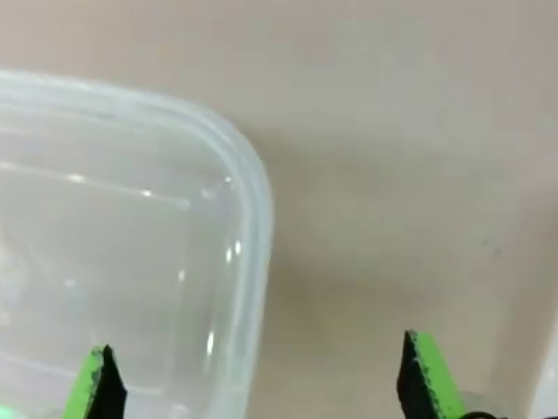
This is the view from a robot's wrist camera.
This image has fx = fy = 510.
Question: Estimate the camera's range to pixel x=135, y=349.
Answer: In this image, the depth of pixel x=135, y=349 is roughly 25.9 cm.

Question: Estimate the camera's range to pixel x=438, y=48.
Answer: In this image, the depth of pixel x=438, y=48 is roughly 22.6 cm.

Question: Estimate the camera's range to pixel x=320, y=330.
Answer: In this image, the depth of pixel x=320, y=330 is roughly 24.9 cm.

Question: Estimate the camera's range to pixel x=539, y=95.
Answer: In this image, the depth of pixel x=539, y=95 is roughly 22.5 cm.

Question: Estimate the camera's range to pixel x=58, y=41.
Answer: In this image, the depth of pixel x=58, y=41 is roughly 23.9 cm.

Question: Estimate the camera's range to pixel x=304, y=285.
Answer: In this image, the depth of pixel x=304, y=285 is roughly 24.7 cm.

